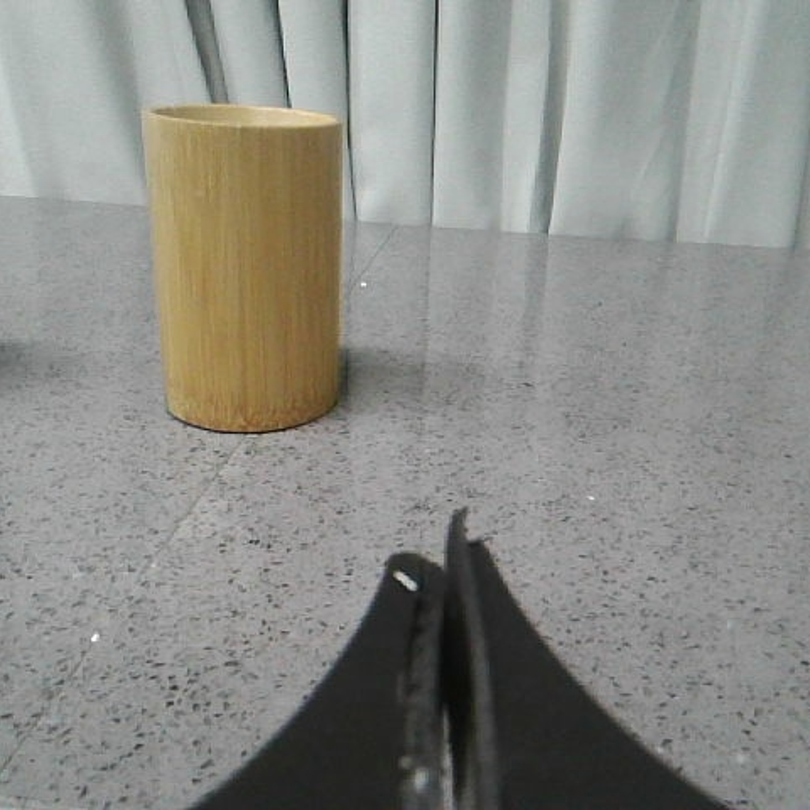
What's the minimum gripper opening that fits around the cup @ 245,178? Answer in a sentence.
My estimate is 78 mm.
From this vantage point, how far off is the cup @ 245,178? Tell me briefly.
Approximately 323 mm.
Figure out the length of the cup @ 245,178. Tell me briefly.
Best guess, 149 mm.
